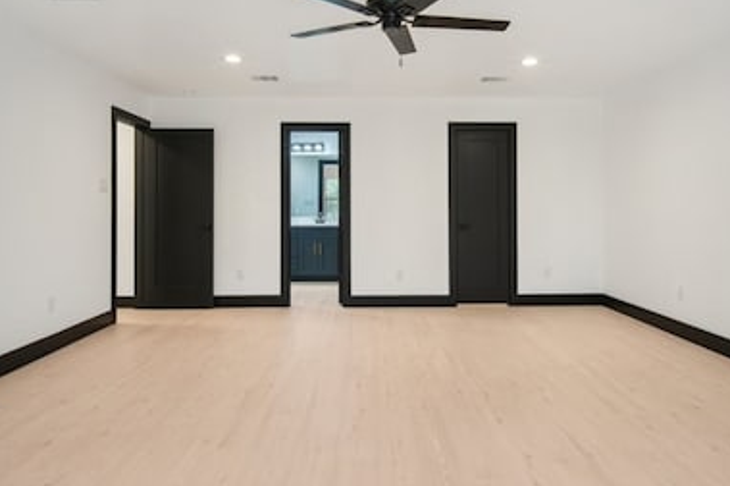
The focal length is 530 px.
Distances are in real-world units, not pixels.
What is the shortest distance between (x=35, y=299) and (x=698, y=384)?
5.11 meters

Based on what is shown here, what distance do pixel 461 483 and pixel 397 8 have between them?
2.50 metres

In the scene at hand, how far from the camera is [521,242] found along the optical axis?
675cm

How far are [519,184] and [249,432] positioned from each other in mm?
4854

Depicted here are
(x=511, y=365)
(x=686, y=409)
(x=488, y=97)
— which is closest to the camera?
(x=686, y=409)

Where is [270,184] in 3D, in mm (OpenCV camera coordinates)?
(-1177, -759, 6695)

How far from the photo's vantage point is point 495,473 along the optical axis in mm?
2516

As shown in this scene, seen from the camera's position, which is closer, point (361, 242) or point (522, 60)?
point (522, 60)

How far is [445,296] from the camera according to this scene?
22.3 ft

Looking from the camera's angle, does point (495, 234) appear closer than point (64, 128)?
No

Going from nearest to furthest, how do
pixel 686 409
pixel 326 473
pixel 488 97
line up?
pixel 326 473, pixel 686 409, pixel 488 97

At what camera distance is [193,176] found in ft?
21.5

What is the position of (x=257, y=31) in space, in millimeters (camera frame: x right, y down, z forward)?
(-860, -1699, 4174)

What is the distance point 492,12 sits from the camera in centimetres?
368

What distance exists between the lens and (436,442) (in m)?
2.86

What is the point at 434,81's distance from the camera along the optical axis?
5.81 m

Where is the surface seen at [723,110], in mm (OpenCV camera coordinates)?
(3021, -1118, 4300)

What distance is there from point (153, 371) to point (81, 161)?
2235mm

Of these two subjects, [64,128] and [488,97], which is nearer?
[64,128]

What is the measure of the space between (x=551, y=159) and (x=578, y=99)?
0.85 m

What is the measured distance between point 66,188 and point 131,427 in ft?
8.85

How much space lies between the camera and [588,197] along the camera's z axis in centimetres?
671

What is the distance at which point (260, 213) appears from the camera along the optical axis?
6736 millimetres
